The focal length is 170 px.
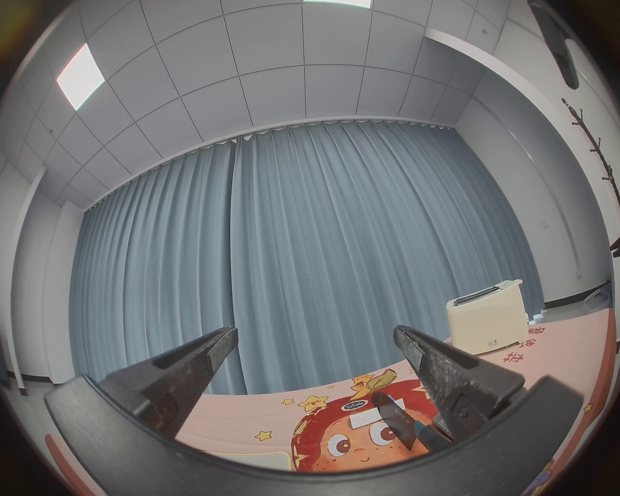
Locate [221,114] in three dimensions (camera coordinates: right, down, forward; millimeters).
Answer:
(-896, -1353, 1298)

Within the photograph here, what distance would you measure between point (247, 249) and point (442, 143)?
2538 millimetres

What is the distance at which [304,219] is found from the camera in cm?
121.5

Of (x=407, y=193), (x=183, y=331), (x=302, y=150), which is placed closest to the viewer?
(x=183, y=331)

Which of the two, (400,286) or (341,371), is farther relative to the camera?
(400,286)

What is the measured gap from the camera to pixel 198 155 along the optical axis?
153.7 cm

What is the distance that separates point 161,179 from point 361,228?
220.0 centimetres

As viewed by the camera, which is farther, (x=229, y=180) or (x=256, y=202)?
(x=229, y=180)

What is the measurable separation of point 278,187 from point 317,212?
394 millimetres

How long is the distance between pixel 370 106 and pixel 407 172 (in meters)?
0.960

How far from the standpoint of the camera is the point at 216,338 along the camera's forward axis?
0.248 ft

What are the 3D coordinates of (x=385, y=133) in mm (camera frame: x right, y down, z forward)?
(858, -1301, 1590)

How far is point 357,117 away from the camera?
1627 mm

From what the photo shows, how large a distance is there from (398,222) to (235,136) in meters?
1.889

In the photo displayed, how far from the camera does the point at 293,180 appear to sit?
1.354 meters

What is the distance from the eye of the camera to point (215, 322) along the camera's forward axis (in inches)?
37.97

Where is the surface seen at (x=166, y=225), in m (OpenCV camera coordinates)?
(-1.271, -0.195, 1.209)

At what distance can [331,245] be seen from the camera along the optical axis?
3.755 feet

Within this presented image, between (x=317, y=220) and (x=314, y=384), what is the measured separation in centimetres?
109.2

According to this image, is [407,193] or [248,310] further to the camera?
[407,193]

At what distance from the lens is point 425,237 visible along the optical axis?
1157 millimetres

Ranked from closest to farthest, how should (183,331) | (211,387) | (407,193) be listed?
1. (211,387)
2. (183,331)
3. (407,193)

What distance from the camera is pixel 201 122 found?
4.259 ft
